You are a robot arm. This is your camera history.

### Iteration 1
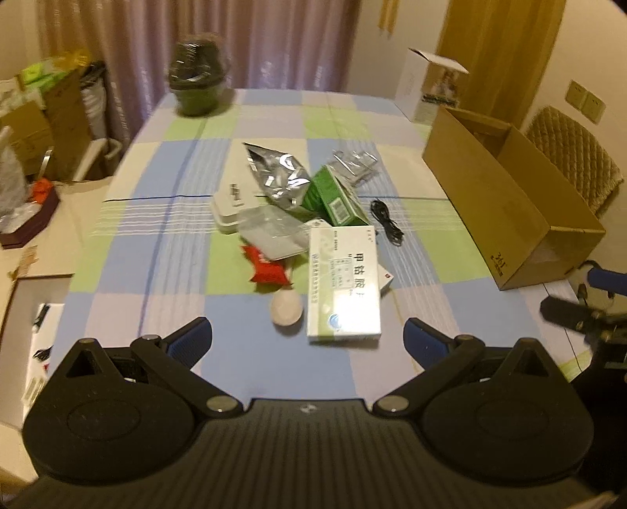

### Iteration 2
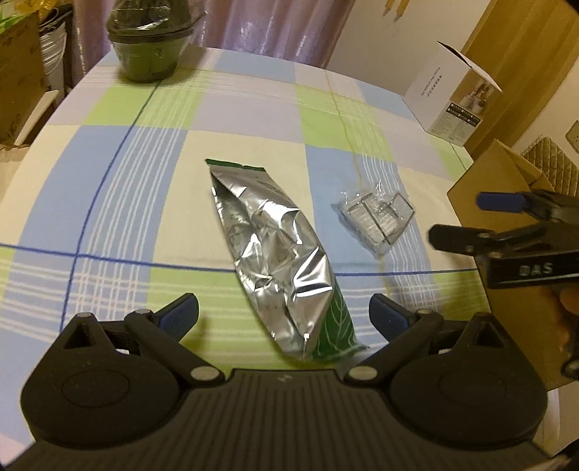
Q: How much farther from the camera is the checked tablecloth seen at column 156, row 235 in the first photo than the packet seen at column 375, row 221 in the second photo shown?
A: 9.6 centimeters
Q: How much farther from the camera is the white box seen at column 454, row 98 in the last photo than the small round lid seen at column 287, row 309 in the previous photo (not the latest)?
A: 11.5 centimeters
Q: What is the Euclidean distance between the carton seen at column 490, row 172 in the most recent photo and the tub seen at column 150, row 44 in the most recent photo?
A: 49.5 centimeters
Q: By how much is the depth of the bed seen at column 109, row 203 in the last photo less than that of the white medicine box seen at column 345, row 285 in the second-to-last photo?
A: 7.6 centimeters
